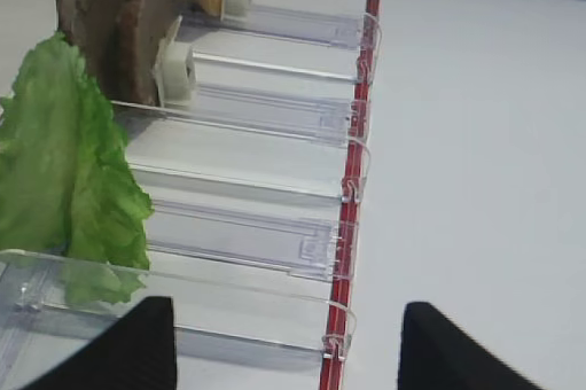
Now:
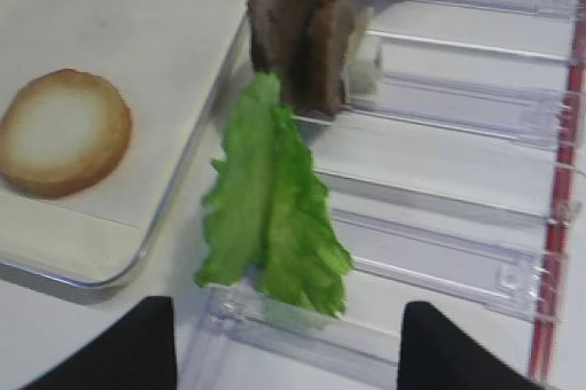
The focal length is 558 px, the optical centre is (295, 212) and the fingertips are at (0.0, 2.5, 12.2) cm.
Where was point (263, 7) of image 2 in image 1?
out of view
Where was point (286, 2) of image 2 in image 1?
[95, 0]
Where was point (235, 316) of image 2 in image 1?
[33, 306]
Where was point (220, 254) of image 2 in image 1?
[11, 211]
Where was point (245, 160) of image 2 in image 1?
[41, 113]
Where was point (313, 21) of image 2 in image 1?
[121, 12]
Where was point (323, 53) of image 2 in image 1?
[131, 40]
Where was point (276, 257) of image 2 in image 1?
[79, 230]
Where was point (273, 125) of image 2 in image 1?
[73, 87]
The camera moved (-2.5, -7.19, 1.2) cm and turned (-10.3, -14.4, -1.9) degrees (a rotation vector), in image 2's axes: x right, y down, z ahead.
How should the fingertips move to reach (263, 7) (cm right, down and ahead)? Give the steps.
Same point in image 1: out of view, so can't triangulate
Depth by eye ≈ 29.9 cm
Right of the camera = (x − centre x) × depth ÷ focal length = (263 − 295) × 29.9 ÷ 558 = -1.7 cm
Down from the camera = (y − centre y) × depth ÷ focal length = (7 − 212) × 29.9 ÷ 558 = -11.0 cm
Offset = (right, down, depth) − fingertips = (-1.7, -11.0, 29.9) − (0.0, 2.5, 12.2) = (-1.7, -13.5, 17.7) cm
Between the fingers? no
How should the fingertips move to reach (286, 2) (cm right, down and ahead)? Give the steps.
Same point in image 1: (95, 0)
Lens distortion: small
With the camera's turn undone = (95, 0) rotated by (10.3, 14.4, 1.9) degrees = (242, -113)
Parallax in y = -113 − 2 = -115 px
Pixels from centre = -113 − 212 = -325 px
Depth = (focal length × move down − pixels from centre × move ahead) ÷ parallax = (558 × (-7.19) − (-325) × 1.2) ÷ (-115) = (-4012.02 − (-390)) ÷ (-115) = -3622.02 ÷ (-115) = 31.5 cm
Right of the camera ≈ -0.5 cm
Down from the camera ≈ -11.7 cm
Offset = (right, down, depth) − fingertips = (-0.5, -11.7, 31.5) − (0.0, 2.5, 12.2) = (-0.5, -14.2, 19.3) cm
Between the fingers? no
